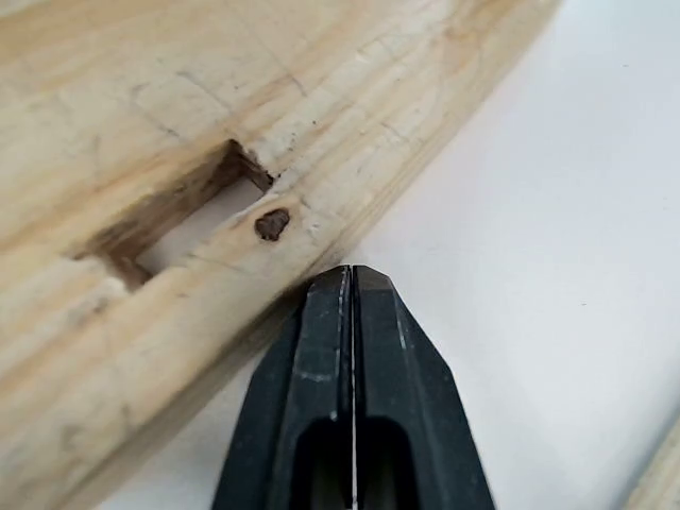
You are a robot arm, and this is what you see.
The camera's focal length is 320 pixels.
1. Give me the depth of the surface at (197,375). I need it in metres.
about 0.066 m
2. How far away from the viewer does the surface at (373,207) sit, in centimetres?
about 8.9 cm
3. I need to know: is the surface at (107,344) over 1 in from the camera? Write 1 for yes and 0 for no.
1
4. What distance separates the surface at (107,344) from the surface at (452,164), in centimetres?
about 10.6 cm
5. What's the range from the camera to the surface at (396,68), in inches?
about 3.9 in
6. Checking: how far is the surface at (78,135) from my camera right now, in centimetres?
about 7.4 cm
